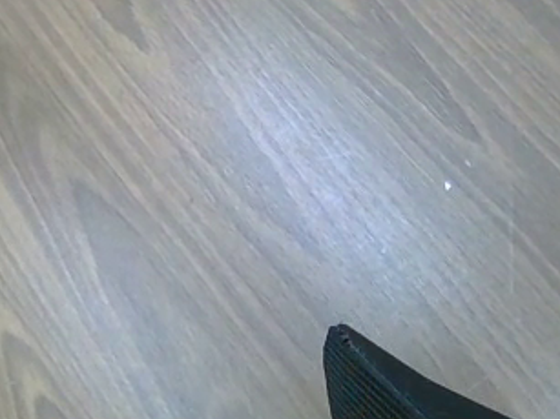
- the spot at (x=340, y=88) depth: 31 centimetres
- the spot at (x=546, y=188) or the spot at (x=212, y=132) in front: the spot at (x=546, y=188)
- the spot at (x=340, y=88) / the spot at (x=221, y=365) distance: 12 centimetres
- the spot at (x=325, y=82) distance from lens: 31 centimetres
- the spot at (x=546, y=188) / the spot at (x=325, y=82) distance: 10 centimetres
- the spot at (x=274, y=337) distance from viewpoint: 28 centimetres
